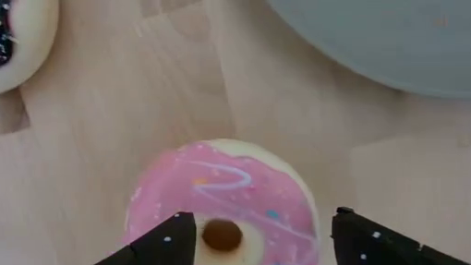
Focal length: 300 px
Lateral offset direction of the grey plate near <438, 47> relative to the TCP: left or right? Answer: right
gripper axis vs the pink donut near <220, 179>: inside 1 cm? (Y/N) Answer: N.
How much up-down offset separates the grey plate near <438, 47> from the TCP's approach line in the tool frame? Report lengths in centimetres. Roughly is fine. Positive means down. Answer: -6
